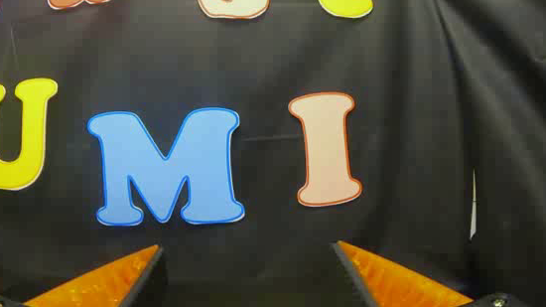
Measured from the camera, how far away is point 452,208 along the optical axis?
76.1cm

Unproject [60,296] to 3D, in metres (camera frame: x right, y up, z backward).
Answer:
(-0.076, -0.064, -0.087)

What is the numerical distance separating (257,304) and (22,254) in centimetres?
63.3

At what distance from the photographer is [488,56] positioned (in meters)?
0.648

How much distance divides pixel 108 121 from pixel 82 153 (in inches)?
4.25

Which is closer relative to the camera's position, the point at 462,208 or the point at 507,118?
the point at 507,118

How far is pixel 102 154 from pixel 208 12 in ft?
1.547

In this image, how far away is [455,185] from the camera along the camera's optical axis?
76.1 centimetres

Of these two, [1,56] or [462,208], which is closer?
[1,56]

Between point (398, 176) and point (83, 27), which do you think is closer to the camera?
point (83, 27)

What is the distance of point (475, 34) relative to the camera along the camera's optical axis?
0.674 metres

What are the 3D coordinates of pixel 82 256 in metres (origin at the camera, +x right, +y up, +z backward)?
(-0.459, -0.310, -0.650)

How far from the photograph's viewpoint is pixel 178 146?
2.287ft

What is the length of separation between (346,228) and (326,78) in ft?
1.406

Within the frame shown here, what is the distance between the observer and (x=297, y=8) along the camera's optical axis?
75.5 centimetres

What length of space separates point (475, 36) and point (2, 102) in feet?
4.106

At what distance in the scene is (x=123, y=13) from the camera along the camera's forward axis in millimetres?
661

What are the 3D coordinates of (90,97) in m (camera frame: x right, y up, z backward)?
(-0.427, 0.139, -0.648)

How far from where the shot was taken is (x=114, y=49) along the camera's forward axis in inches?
25.97

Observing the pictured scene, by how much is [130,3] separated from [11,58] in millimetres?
363

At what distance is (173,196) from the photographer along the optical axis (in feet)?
2.286
